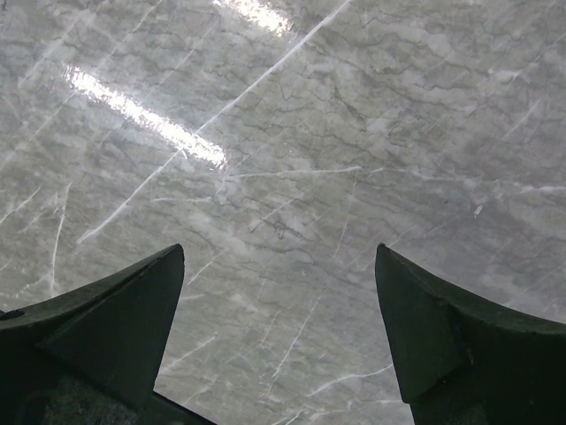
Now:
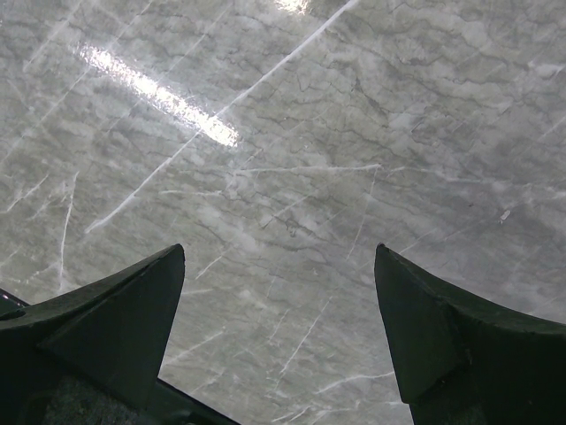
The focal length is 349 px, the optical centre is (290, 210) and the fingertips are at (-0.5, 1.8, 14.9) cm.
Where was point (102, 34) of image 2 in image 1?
[96, 51]
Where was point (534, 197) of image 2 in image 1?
[503, 193]
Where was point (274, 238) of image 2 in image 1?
[263, 241]
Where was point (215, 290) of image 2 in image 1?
[206, 296]
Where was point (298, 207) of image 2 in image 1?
[285, 210]
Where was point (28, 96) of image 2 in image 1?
[23, 110]
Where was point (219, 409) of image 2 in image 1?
[213, 418]
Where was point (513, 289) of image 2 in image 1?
[490, 281]
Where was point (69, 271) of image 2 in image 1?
[60, 283]
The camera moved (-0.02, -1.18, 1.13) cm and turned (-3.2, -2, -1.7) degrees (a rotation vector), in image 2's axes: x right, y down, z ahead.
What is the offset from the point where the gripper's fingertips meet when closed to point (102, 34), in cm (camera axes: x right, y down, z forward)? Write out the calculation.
Match in image 1: (96, 51)
Lens distortion: small, but the shift is too small to rely on once the turn is undone
Depth: about 21.4 cm
Right of the camera: about -11.6 cm
Down from the camera: about -11.0 cm
Offset = (right, down, depth) - fingertips = (-11.6, -11.0, 21.4) - (-0.5, 1.8, 14.9) = (-11.1, -12.8, 6.5) cm
Between the fingers? no
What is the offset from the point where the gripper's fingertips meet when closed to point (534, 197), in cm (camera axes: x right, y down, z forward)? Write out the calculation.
Match in image 1: (503, 193)
Lens distortion: small
Without the rotation = (503, 193) rotated by (3.2, 2, 1.7) degrees = (522, 179)
Parallax in y = 179 - 197 = -18 px
Pixels from centre = 179 - 210 = -31 px
Depth = (focal length * move down - pixels from centre * move ahead) / parallax = (349 * (-1.18) - (-31) * 1.13) / (-18) = (-411.82 - (-35.03)) / (-18) = -376.79 / (-18) = 20.9 cm
Right of the camera: about 14.8 cm
Down from the camera: about -0.8 cm
Offset = (right, down, depth) - fingertips = (14.8, -0.8, 20.9) - (-0.5, 1.8, 14.9) = (15.3, -2.6, 6.0) cm
Between the fingers? no
